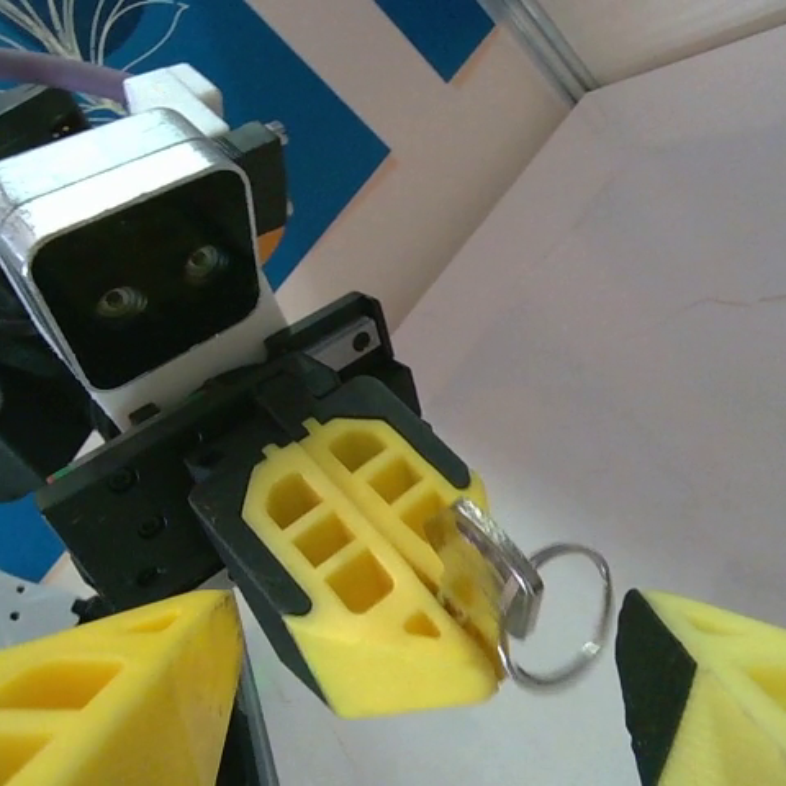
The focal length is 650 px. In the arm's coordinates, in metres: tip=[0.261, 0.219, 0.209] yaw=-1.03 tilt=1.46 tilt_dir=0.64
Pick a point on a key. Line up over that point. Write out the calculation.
Key: at (495, 565)
Spot straight below the gripper: below the picture
Error right in the picture ≈ 0.012 m
Error up in the picture ≈ 0.004 m
Picture right, in the arm's axes = (cos(yaw), sin(yaw)) = (cos(-1.03), sin(-1.03)) = (0.515, -0.857)
Picture up, in the arm's axes = (-sin(yaw), cos(yaw)) = (0.857, 0.515)
Move = error right × picture right + error up × picture up = 0.012 × (0.515, -0.857) + 0.004 × (0.857, 0.515) = (0.010, -0.008) m
New position = tip + move = (0.261, 0.219) + (0.010, -0.008) = (0.271, 0.211) m
Length of the move = √(0.010² + (-0.008)²) = 0.013 m
Lined up to begin with (within 0.02 m)? 0.013 < 0.02, so yes
